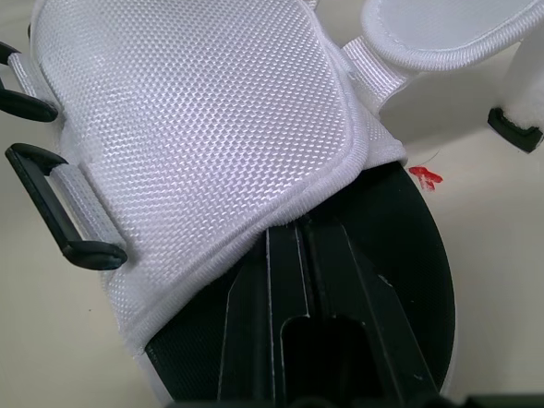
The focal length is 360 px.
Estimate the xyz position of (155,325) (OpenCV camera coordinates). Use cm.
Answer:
(-2.9, 3.0, 8.8)

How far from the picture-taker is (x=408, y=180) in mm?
112

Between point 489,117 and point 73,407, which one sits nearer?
point 73,407

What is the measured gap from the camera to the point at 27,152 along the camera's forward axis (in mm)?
86

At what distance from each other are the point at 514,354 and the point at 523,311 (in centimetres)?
1.4

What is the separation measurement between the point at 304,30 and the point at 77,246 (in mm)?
84

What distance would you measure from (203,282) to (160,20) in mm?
73

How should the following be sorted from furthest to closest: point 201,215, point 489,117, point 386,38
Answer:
point 489,117 → point 386,38 → point 201,215

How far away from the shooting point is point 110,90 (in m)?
0.098

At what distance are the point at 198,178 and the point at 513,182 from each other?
12.5 centimetres

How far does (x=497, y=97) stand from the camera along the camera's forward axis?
17.3 centimetres

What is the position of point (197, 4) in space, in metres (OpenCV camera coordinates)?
(-0.022, -0.057, 0.103)

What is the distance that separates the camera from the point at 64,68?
0.342 ft

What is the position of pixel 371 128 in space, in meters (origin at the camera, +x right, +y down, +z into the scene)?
(0.030, -0.023, 0.109)

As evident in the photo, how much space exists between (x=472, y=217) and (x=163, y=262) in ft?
0.355

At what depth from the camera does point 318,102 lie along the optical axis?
9.6 cm

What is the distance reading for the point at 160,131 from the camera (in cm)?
9.3

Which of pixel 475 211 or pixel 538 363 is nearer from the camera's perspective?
pixel 538 363

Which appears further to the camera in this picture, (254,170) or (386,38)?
(386,38)

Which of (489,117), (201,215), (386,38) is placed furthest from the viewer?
(489,117)

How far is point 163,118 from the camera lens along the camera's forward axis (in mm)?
93

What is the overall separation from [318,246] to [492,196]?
9.9 centimetres

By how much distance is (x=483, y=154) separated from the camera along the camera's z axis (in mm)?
153
